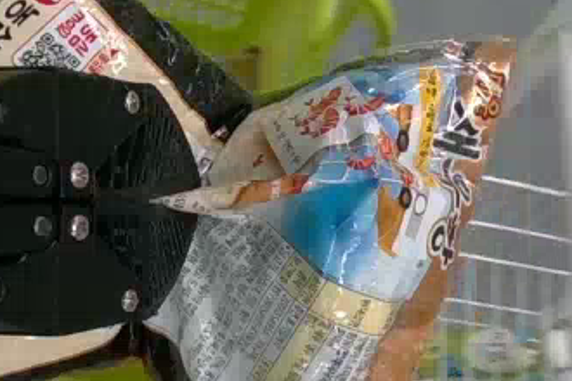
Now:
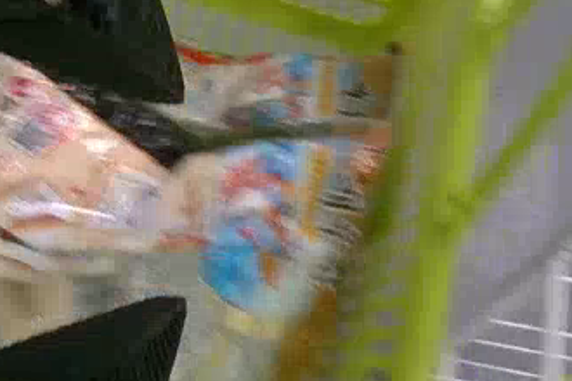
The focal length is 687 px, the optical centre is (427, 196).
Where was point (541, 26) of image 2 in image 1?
[403, 14]
